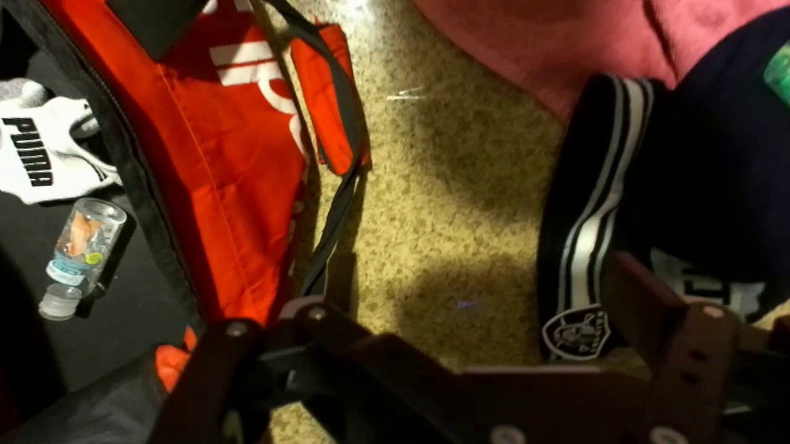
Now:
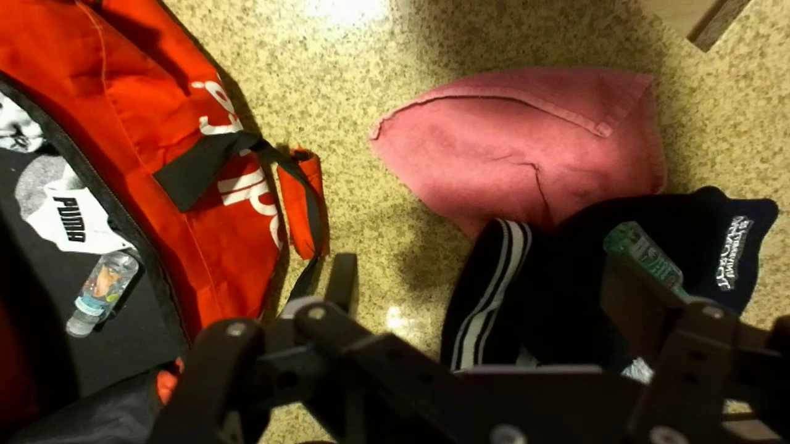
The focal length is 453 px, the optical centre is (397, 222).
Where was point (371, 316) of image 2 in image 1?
[437, 253]
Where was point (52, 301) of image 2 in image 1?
[25, 282]
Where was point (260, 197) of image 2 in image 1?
[272, 83]
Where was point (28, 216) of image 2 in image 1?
out of view
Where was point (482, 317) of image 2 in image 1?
[595, 225]
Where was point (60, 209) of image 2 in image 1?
[15, 138]
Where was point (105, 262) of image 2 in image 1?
[80, 207]
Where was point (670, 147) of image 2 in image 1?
out of view
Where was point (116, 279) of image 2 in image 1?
[96, 229]
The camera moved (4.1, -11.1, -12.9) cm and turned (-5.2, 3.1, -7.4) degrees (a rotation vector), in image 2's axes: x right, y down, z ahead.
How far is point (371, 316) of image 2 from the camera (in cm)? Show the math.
Same point in image 1: (437, 253)
Lens distortion: small
Corrected for the turn = (437, 253) rotated by (5.2, -3.1, 7.4) degrees = (411, 215)
Shift in y = 215 − 316 = -101 px
Pixels from centre = 215 − 222 = -7 px
Depth = (focal length × move down − pixels from centre × move ahead) ÷ shift = (453 × (-11.1) − (-7) × (-12.9)) ÷ (-101) = (-5028.3 − 90.3) ÷ (-101) = -5118.6 ÷ (-101) = 50.7 cm
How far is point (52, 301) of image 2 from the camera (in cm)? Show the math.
Same point in image 1: (25, 282)
Lens distortion: small
Corrected for the turn = (25, 282) rotated by (5.2, -3.1, 7.4) degrees = (-19, 190)
Shift in y = 190 − 301 = -111 px
Pixels from centre = 190 − 222 = -32 px
Depth = (focal length × move down − pixels from centre × move ahead) ÷ shift = (453 × (-11.1) − (-32) × (-12.9)) ÷ (-111) = (-5028.3 − 412.8) ÷ (-111) = -5441.1 ÷ (-111) = 49.0 cm
